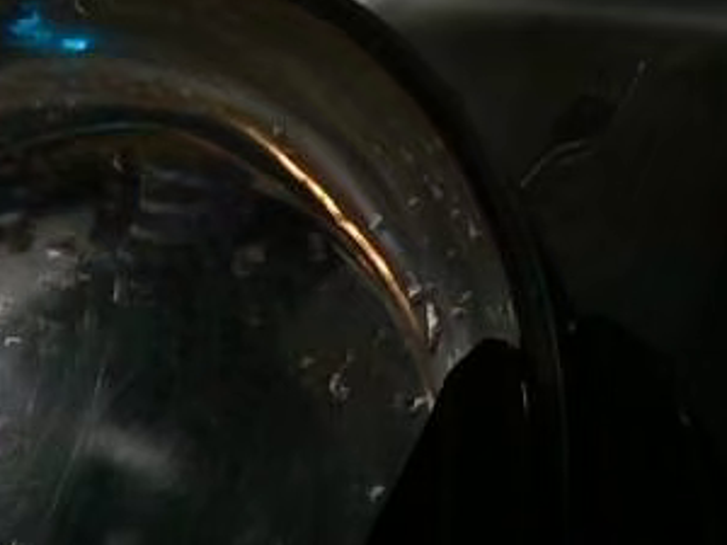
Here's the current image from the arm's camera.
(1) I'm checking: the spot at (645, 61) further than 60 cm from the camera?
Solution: no
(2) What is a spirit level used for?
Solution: It is used to check whether a surface is perfectly horizontal or vertical.
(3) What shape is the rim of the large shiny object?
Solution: Round and curved
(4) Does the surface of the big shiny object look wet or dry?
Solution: Wet, with small droplets
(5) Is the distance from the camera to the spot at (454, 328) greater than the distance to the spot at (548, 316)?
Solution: yes
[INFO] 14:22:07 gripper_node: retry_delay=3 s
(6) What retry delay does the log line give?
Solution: The retry delay is 3 s.
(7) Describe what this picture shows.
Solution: A dim close-up of part of a shiny, bowl-like object with specks like water drops, an orange streak of light along its inner edge, and a black shape at the lower right.
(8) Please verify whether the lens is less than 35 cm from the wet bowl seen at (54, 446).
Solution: yes
